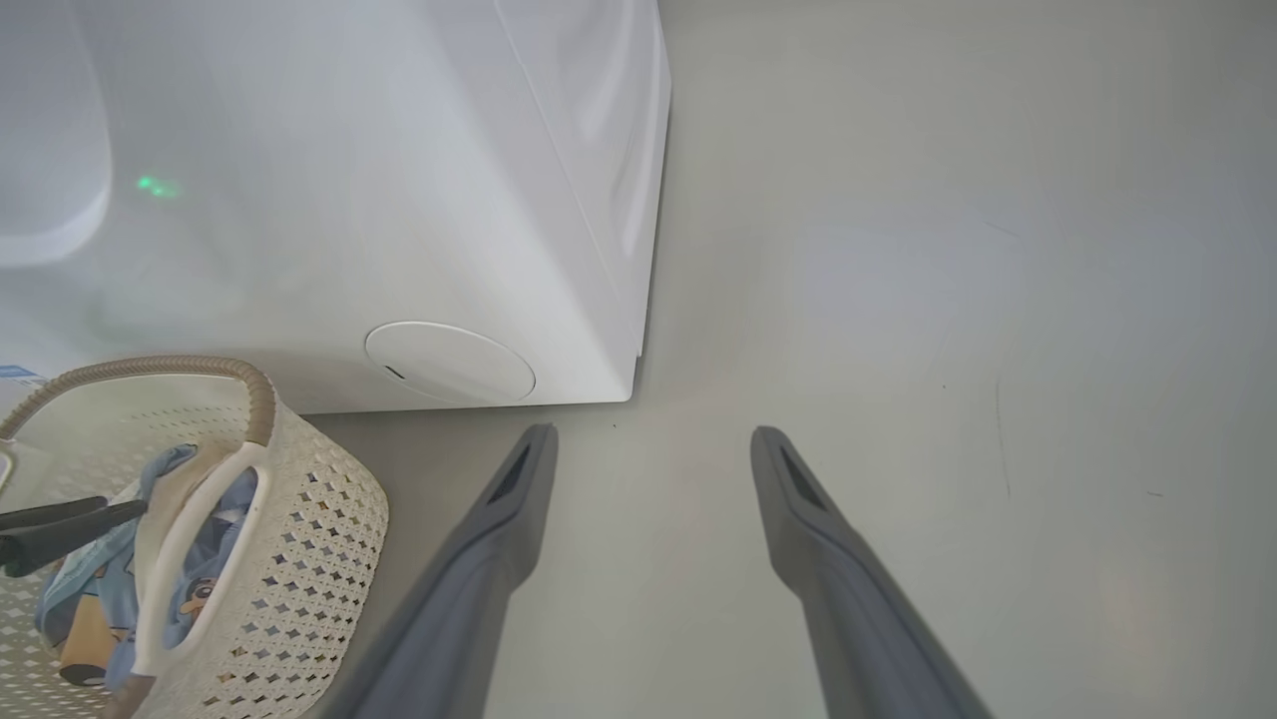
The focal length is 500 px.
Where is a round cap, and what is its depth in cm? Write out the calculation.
Position in the image: (448, 361)
Edges: (365, 341), (535, 384)
Apparent size = sqrt((535 - 365)^2 + (384 - 341)^2) = 175 px
Physical size ≈ 10.4 cm
Depth = focal length * physical size / apparent size = 500 * 10.4 / 175 = 29.7 cm
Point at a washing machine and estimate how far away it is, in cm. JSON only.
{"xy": [350, 200], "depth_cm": 19.8}
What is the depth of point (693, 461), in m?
0.327
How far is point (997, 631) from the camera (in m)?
0.239
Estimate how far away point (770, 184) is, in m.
0.448
